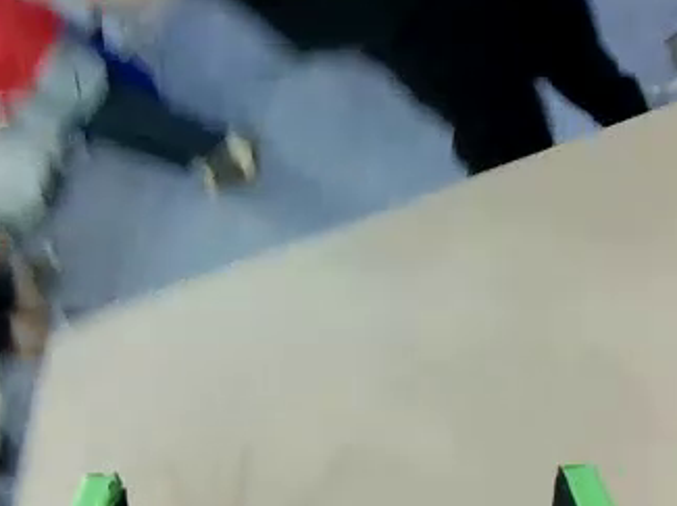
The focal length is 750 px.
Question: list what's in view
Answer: pale tabletop, green gripper tips, floor, people's legs, a shoe

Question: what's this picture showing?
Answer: A blurry, tilted wrist-cam view of a pale, empty tabletop, with a grey-blue floor and parts of people beyond its edge.

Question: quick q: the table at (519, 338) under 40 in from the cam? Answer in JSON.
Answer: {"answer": true}

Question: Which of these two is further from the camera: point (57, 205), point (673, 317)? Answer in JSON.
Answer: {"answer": "point (57, 205)"}

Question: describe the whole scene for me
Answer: The camera looks down at a light beige surface with nothing on it, and two green gripper tips poke in at the bottom edge. Past the table edge there's a bluish-grey floor, someone in dark clothes at the top, and blurry red, blue and pale shapes at the upper left. The view is tilted and smeared by motion, so fine detail is lost.

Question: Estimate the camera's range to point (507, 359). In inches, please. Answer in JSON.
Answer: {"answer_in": 22.9}

